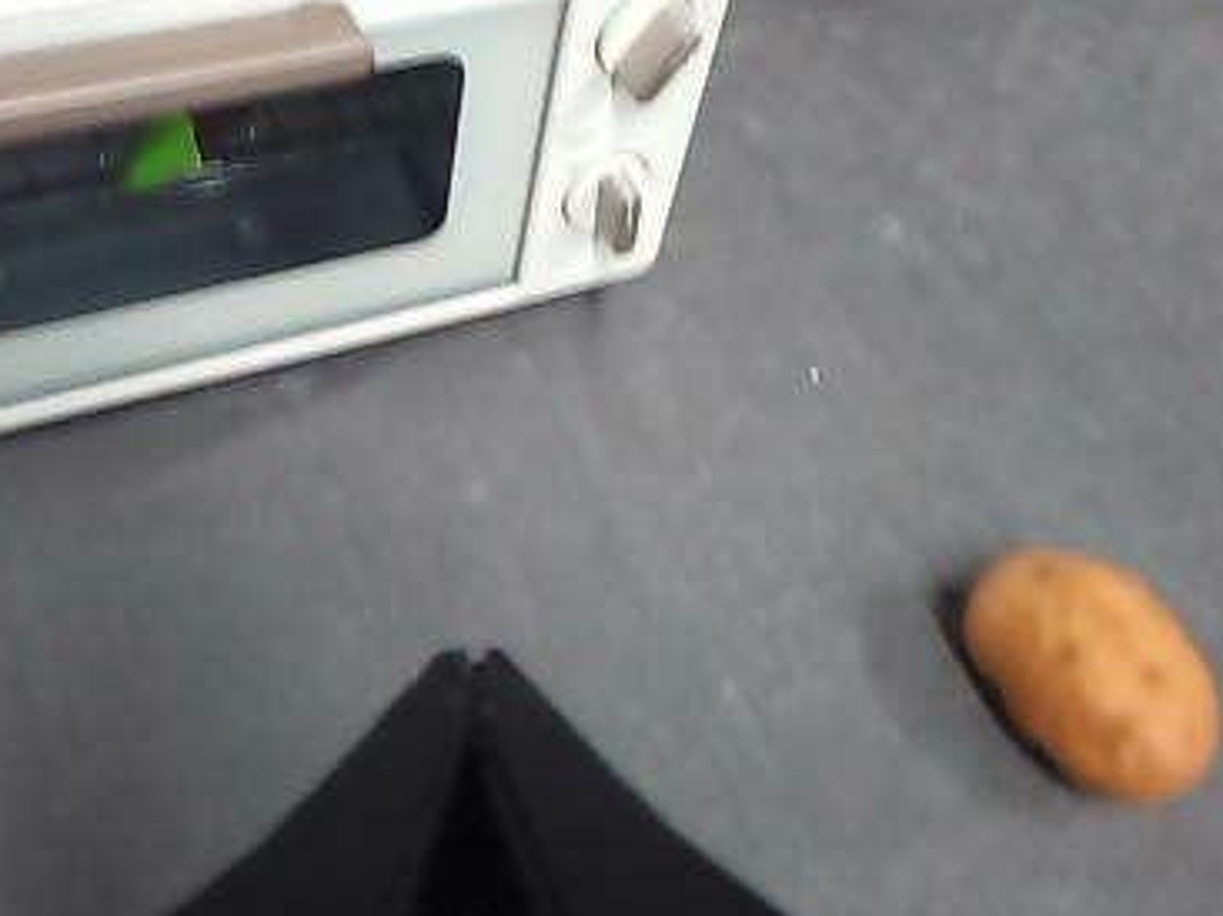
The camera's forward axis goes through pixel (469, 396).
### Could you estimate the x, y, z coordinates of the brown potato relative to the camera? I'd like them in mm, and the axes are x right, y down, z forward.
[204, 88, 504]

